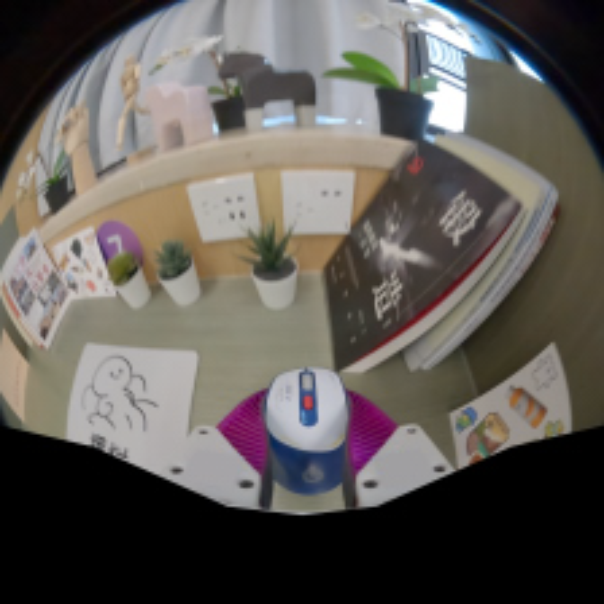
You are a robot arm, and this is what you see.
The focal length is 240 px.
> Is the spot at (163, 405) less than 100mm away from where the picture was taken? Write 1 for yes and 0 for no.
0
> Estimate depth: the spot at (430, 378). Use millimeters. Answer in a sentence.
By my estimate, the spot at (430, 378) is 246mm from the camera.
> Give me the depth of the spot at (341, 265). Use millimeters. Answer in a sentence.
The camera is separated from the spot at (341, 265) by 315mm.
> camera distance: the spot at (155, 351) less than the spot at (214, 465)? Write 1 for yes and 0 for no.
0
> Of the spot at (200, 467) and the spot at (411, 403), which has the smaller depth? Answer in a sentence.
Between the spot at (200, 467) and the spot at (411, 403), the lens is nearest to the spot at (200, 467).
